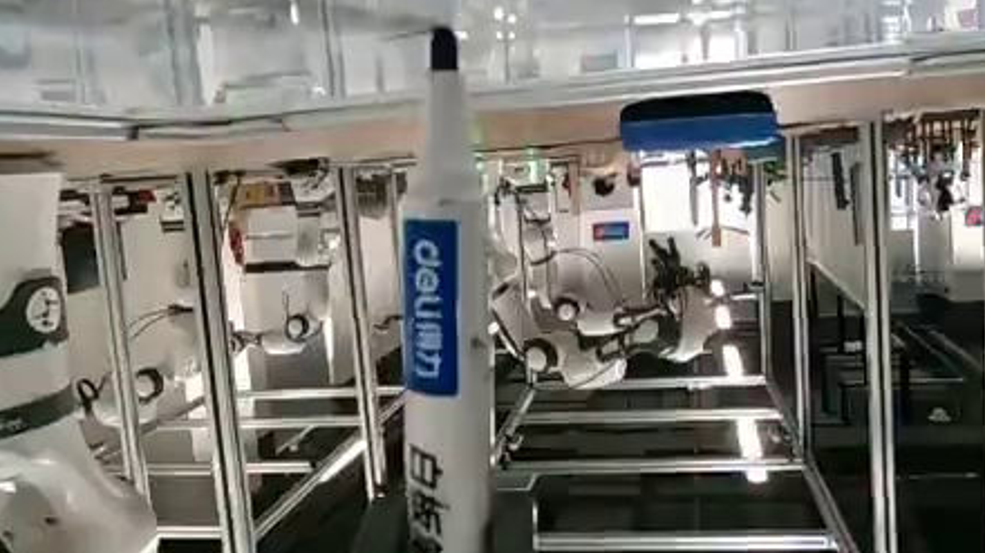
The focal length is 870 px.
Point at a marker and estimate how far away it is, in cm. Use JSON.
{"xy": [444, 207], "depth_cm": 12.5}
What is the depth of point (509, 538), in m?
0.131
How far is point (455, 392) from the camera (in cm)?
12.9
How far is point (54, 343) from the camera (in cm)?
69.4
